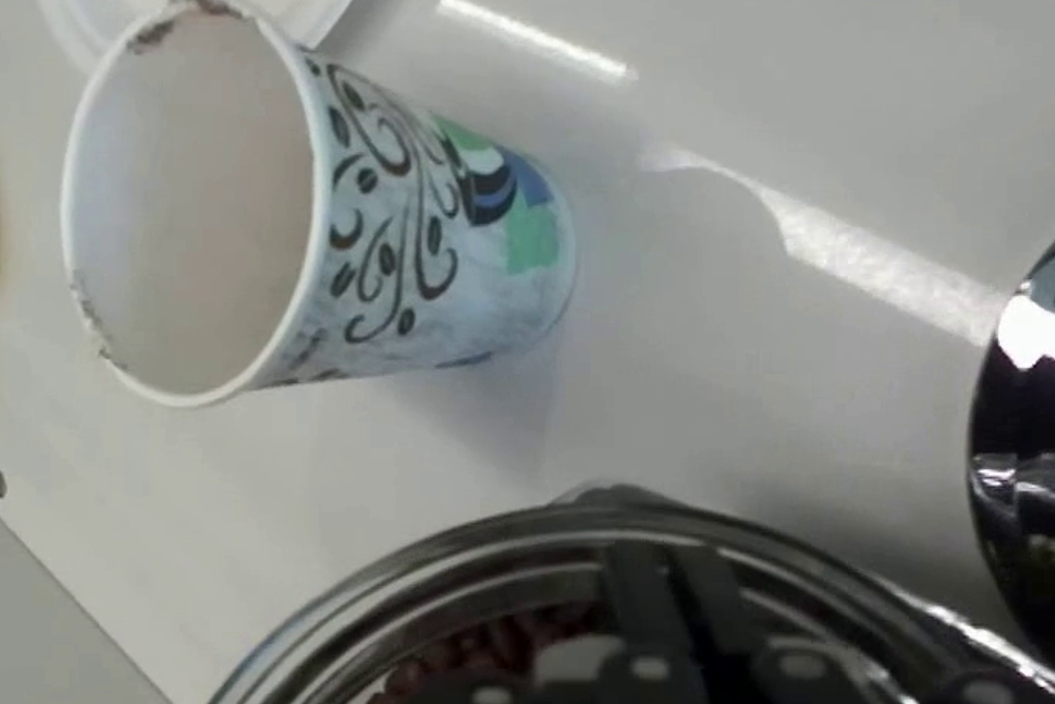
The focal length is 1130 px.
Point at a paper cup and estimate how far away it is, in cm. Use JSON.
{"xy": [371, 220], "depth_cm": 23.0}
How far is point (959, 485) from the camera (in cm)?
25.7
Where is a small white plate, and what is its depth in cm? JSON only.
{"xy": [92, 13], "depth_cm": 42.1}
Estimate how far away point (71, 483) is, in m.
0.470
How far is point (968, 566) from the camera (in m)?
0.257
